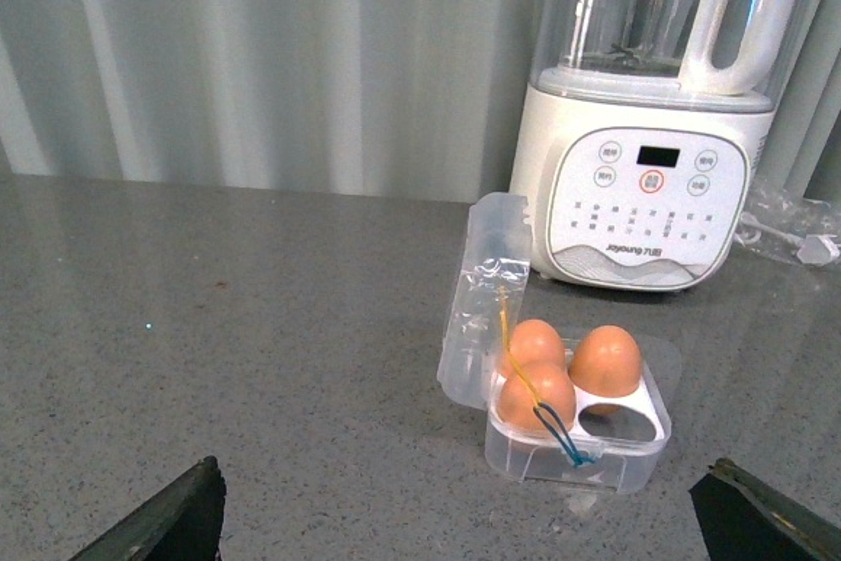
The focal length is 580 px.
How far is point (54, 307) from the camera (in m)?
0.470
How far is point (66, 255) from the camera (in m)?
0.557
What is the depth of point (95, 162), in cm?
76.6
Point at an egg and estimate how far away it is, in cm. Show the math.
Location: (606, 364)
Edges: (571, 361), (642, 361)
Size in the image = 642 - 571 = 71 px
Actual size ≈ 4.1 cm
Depth = focal length * actual size / size in the image = 580 * 4.1 / 71 = 33.5 cm
